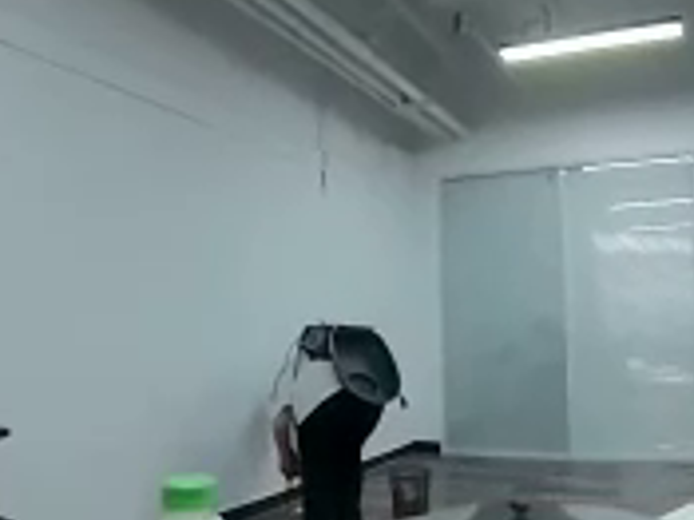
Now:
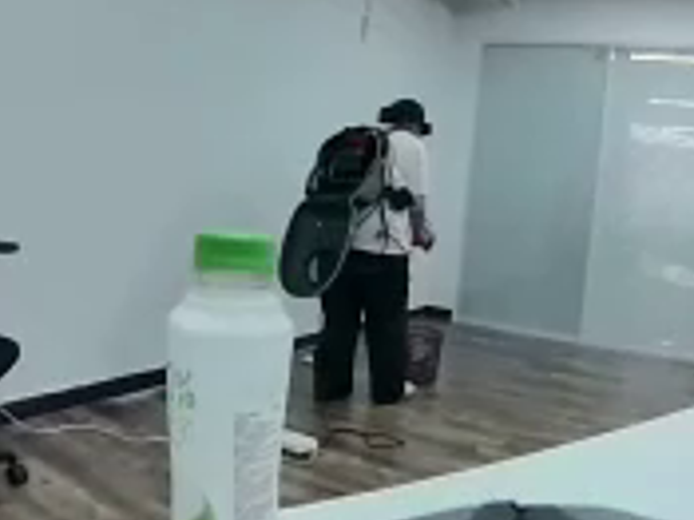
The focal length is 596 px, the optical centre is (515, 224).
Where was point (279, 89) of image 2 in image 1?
[245, 250]
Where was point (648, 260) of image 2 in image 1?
[626, 364]
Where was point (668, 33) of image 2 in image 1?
[613, 145]
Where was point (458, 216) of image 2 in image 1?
[436, 349]
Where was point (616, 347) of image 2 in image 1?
[607, 457]
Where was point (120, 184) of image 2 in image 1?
[101, 360]
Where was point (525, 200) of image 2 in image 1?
[499, 325]
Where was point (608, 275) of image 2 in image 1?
[589, 386]
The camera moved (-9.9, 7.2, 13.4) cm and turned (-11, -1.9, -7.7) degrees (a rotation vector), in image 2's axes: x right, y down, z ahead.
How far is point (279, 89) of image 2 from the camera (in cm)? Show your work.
Same point in image 1: (245, 250)
Lens distortion: too large to triangulate
Depth by eye ≈ 307.2 cm
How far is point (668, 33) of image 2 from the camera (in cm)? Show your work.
Same point in image 1: (613, 145)
Lens distortion: too large to triangulate
Depth by eye ≈ 451.6 cm
